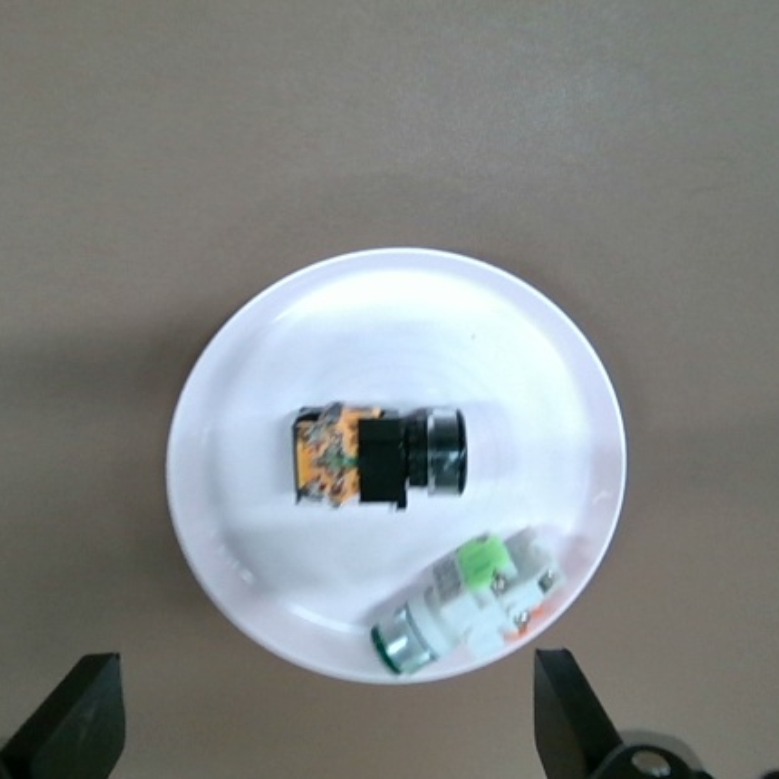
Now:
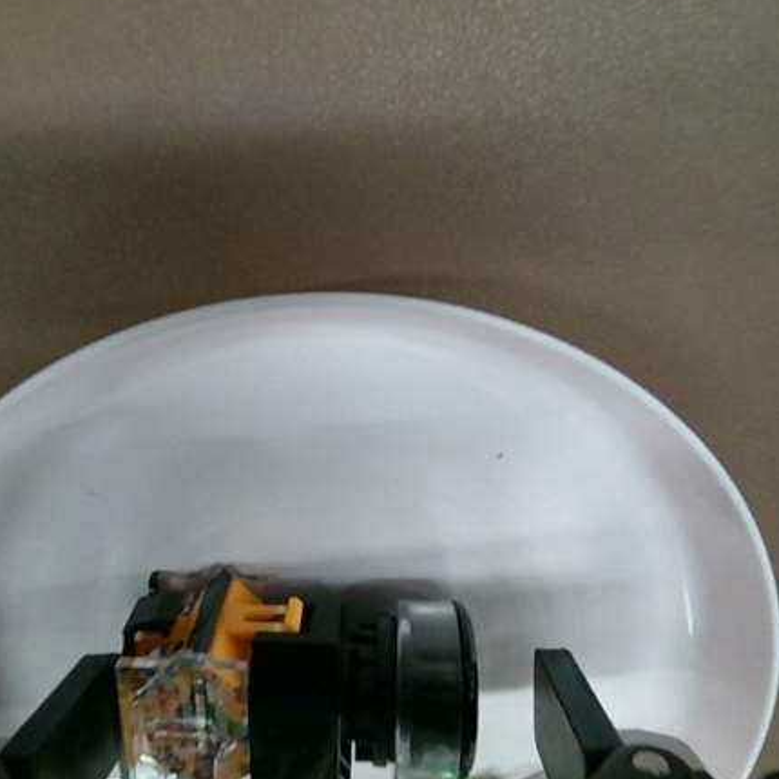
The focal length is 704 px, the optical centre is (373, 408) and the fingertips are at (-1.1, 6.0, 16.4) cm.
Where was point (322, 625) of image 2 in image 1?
[390, 415]
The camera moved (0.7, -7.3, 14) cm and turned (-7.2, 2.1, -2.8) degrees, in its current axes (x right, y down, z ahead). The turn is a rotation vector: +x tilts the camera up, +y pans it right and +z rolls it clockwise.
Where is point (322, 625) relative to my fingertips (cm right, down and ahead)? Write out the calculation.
Match in image 1: (390, 415)
Lens distortion: small
With the camera's turn undone = (390, 415) rotated by (7.2, -2.1, 2.8) degrees = (366, 326)
Parallax in y = 326 - 625 = -299 px
Pixels from centre = 326 - 408 = -82 px
Depth = (focal length × move down - pixels from centre × move ahead) / parallax = (704 × (-7.3) - (-82) × 14) / (-299) = (-5139.2 - (-1148)) / (-299) = -3991.2 / (-299) = 13.3 cm
Right of the camera = (x - centre x) × depth / focal length = (322 - 373) × 13.3 / 704 = -1.0 cm
Down from the camera = (y - centre y) × depth / focal length = (625 - 408) × 13.3 / 704 = 4.1 cm
Offset = (right, down, depth) - fingertips = (-1.0, 4.1, 13.3) - (-1.1, 6.0, 16.4) = (0.1, -1.9, -3.1) cm
Between the fingers? no
